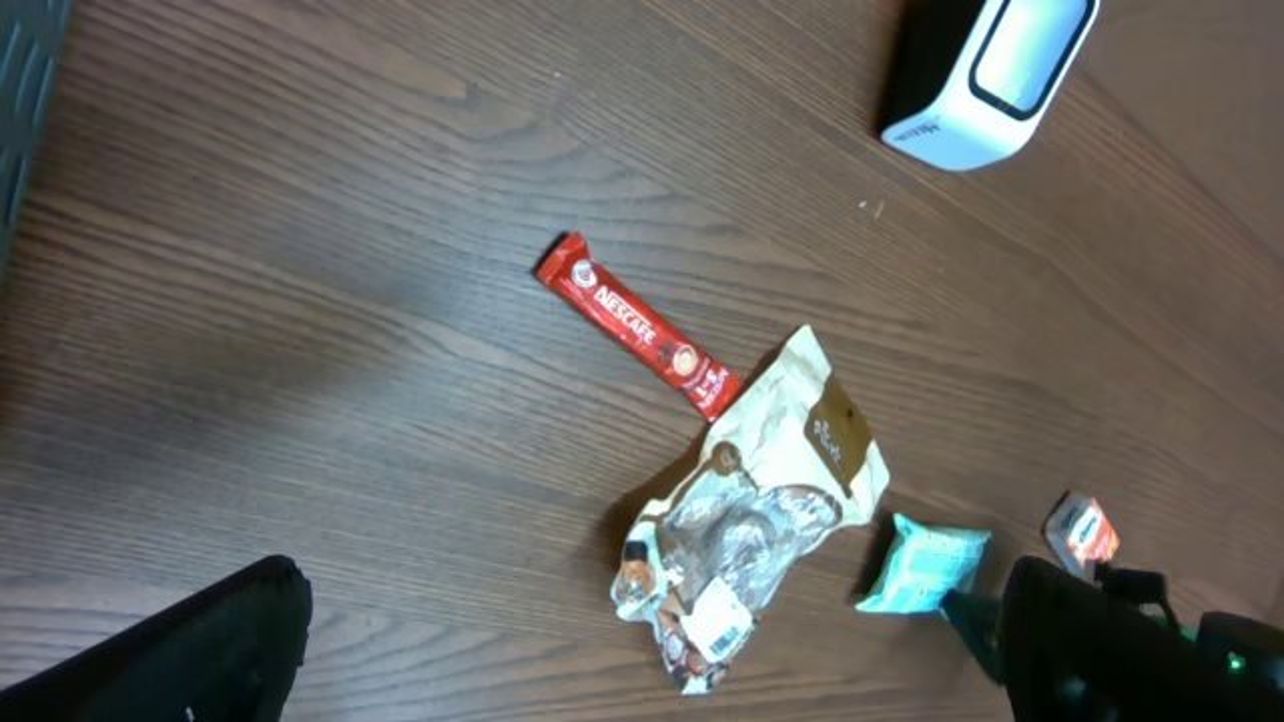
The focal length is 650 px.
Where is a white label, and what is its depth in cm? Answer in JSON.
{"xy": [719, 622], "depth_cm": 41.7}
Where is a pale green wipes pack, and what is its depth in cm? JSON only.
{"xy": [933, 560], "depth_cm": 51.8}
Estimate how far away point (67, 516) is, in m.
0.287
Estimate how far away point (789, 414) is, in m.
0.429
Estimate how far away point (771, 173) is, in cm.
42.5
